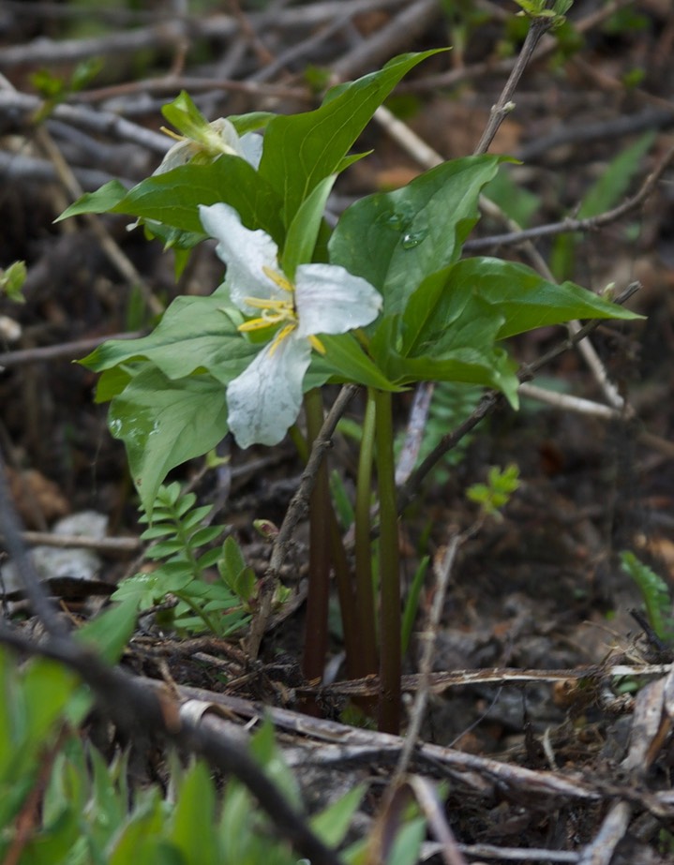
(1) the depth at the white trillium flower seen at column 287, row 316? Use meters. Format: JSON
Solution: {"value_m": 0.603}
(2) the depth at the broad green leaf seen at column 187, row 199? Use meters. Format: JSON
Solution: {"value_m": 0.645}
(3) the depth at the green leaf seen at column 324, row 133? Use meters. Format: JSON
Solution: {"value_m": 0.642}
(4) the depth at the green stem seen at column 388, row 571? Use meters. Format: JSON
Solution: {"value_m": 0.662}
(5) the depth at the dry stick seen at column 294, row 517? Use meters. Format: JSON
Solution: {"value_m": 0.658}
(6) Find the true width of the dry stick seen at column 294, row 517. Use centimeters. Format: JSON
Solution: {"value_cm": 0.7}
